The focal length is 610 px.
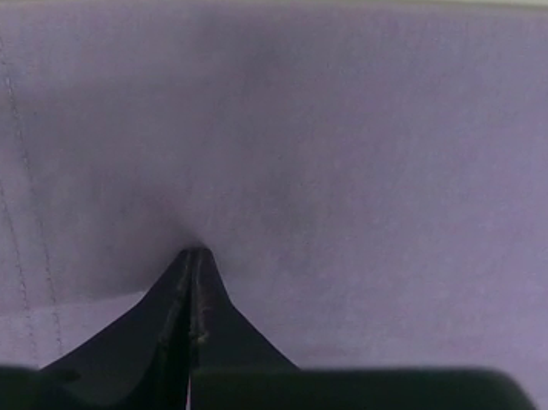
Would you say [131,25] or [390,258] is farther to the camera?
[390,258]

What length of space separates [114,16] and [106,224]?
4.8 centimetres

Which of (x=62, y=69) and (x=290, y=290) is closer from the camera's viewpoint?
(x=62, y=69)

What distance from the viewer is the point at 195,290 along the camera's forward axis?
11.3 cm

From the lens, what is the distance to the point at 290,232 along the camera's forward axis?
5.94 inches

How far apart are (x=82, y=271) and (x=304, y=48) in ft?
0.242

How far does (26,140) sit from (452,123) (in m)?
0.099

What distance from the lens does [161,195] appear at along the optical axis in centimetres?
13.9

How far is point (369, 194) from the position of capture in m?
0.151

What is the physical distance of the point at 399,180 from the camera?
0.497 feet

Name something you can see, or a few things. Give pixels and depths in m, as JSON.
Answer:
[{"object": "cloth", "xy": [341, 123], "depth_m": 0.142}]

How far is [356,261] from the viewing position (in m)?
0.159

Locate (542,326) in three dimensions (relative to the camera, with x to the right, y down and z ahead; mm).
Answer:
(77, 35, 182)

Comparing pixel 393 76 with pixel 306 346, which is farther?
pixel 306 346

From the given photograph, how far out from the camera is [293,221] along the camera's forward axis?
15.0 centimetres

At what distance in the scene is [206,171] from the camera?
0.139 m

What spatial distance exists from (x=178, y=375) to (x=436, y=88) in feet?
0.320

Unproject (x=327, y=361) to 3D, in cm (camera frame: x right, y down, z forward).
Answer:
(1.5, 4.3, 17.1)
